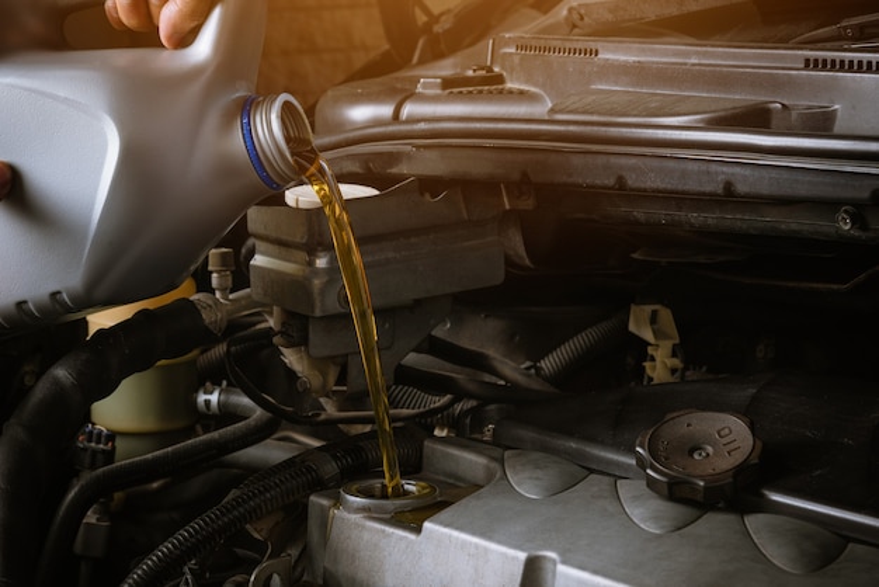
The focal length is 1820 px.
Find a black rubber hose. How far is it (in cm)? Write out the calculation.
Location: (583, 348)
Edges: (539, 377), (628, 318)
Apparent size = √((628 - 539)² + (377 - 318)²) = 107 px
Physical size ≈ 6.7 cm
Distance from the camera = focal length · physical size / apparent size = 1820 · 6.7 / 107 = 114.0 cm
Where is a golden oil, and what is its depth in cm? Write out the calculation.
Location: (357, 312)
Edges: (315, 152), (399, 495)
Apparent size = √((399 - 315)² + (495 - 152)²) = 353 px
Physical size ≈ 18.6 cm
Distance from the camera = focal length · physical size / apparent size = 1820 · 18.6 / 353 = 95.9 cm
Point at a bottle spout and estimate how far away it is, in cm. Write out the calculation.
Location: (277, 139)
Edges: (266, 97), (289, 184)
Apparent size = √((289 - 266)² + (184 - 97)²) = 90 px
Physical size ≈ 4.3 cm
Distance from the camera = focal length · physical size / apparent size = 1820 · 4.3 / 90 = 87.0 cm
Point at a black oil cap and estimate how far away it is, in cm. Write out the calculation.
Location: (698, 455)
Edges: (636, 459), (758, 452)
Apparent size = √((758 - 636)² + (459 - 452)²) = 122 px
Physical size ≈ 6.3 cm
Distance from the camera = focal length · physical size / apparent size = 1820 · 6.3 / 122 = 94.0 cm
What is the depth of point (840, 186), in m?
0.89
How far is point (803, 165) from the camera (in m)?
0.89
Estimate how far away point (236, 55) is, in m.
0.90
